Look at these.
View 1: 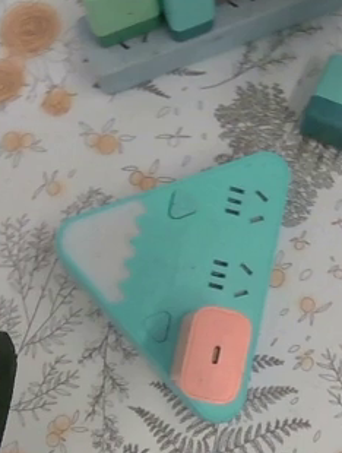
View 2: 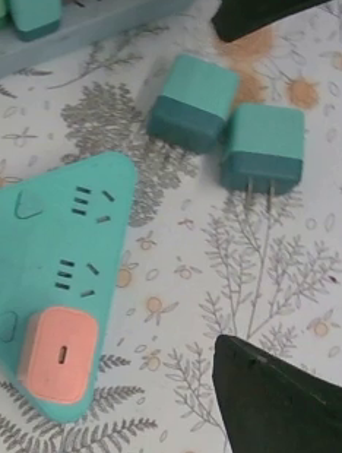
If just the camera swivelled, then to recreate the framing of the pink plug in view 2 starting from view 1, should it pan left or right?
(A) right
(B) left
(A) right
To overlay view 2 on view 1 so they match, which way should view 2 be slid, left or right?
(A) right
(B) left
(A) right
